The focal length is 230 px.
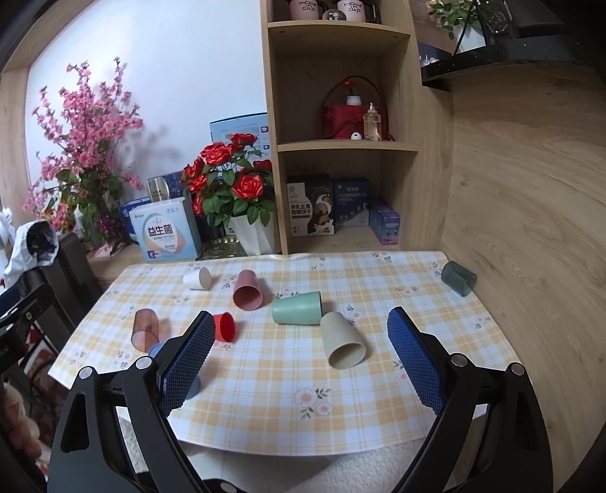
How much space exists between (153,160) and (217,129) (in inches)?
16.72

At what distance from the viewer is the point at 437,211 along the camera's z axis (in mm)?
678

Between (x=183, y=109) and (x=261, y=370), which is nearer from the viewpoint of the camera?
(x=261, y=370)

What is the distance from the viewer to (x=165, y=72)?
0.728m

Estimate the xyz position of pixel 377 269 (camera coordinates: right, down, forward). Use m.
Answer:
(0.238, 0.051, 0.685)

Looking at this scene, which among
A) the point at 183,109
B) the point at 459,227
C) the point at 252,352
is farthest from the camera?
the point at 183,109

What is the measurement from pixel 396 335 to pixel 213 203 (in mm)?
593

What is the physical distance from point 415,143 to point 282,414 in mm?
761

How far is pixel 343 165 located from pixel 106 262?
1275 mm

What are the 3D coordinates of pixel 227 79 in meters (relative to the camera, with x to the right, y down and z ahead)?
(-0.312, -0.749, 0.780)

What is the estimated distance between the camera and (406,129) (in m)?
0.630

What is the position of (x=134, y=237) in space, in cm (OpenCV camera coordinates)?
(-90.0, -8.0, 105.4)

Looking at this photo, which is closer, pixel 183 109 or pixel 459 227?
pixel 459 227

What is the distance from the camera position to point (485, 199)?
1.507 feet

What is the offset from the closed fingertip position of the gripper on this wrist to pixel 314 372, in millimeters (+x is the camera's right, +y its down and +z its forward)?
(28, 190, 271)

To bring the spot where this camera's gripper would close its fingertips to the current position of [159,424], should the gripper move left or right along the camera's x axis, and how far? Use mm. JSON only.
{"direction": "left", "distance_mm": 41}

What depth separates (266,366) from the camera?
16.49 inches

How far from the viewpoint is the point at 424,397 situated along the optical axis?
67 millimetres

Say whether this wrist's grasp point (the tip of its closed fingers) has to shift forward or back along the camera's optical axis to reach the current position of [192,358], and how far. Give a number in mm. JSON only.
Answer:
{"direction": "back", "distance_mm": 44}

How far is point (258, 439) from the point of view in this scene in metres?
0.284

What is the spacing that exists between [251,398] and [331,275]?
0.416 meters

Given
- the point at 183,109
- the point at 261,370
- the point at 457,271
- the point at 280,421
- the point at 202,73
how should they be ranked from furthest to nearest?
1. the point at 183,109
2. the point at 202,73
3. the point at 457,271
4. the point at 261,370
5. the point at 280,421

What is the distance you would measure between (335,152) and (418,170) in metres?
0.413

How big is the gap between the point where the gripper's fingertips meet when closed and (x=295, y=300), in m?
0.373

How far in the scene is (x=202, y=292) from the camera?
64.2 centimetres

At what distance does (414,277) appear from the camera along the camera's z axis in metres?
0.631
